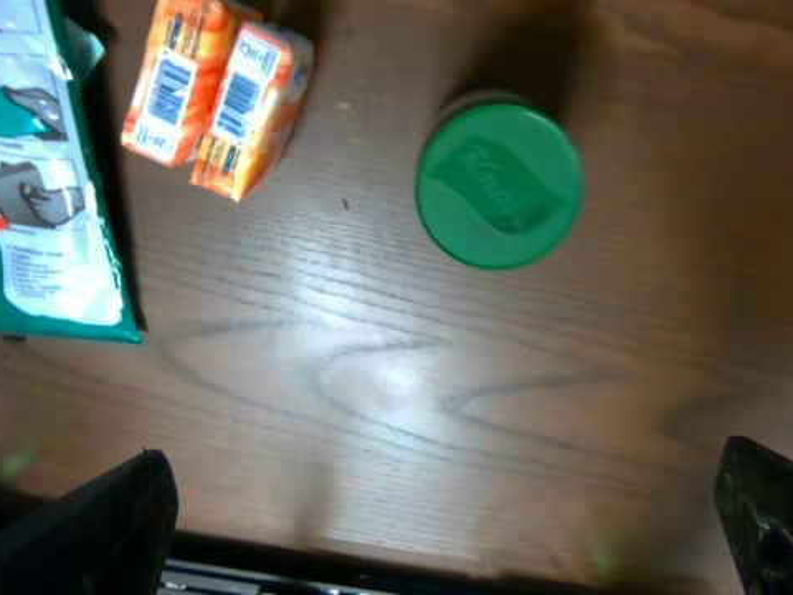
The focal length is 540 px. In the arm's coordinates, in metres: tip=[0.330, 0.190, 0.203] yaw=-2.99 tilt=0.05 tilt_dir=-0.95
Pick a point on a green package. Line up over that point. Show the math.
Green package: at (30, 280)
Where the gripper would land: (444, 259)
Error right in the picture ≈ -0.233 m
Error up in the picture ≈ -0.036 m
Picture right, in the arm's axes = (cos(yaw), sin(yaw)) = (cos(-2.99), sin(-2.99)) = (-0.989, -0.151)
Picture up, in the arm's axes = (-sin(yaw), cos(yaw)) = (0.151, -0.989)
Move = error right * picture right + error up * picture up = -0.233 * (-0.989, -0.151) + (-0.036) * (0.151, -0.989) = (0.225, 0.071) m
New position = tip + move = (0.330, 0.190) + (0.225, 0.071) = (0.555, 0.261) m
Length of the move = sqrt(0.225^2 + 0.071^2) = 0.236 m
Already lined up (within 0.02 m)? 0.236 >= 0.02, so no
